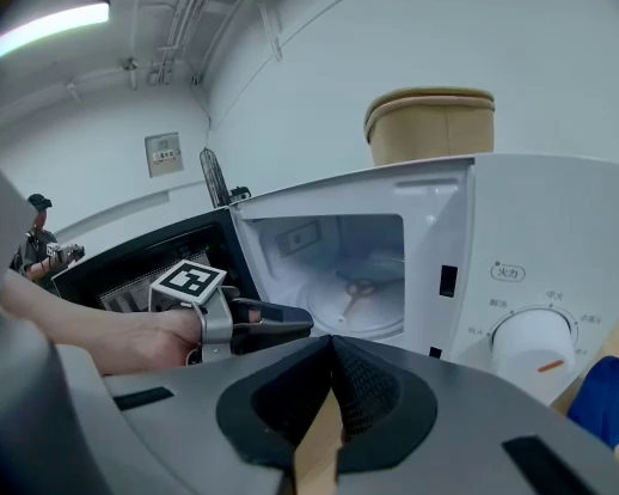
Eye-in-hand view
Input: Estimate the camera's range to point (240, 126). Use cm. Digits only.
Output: 161.9
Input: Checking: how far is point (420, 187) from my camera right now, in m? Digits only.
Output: 0.091
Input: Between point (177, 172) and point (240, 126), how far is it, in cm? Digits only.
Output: 123.7
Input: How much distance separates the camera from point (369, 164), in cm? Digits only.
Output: 84.6
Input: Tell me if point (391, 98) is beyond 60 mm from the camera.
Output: yes
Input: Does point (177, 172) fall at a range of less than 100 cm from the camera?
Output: no
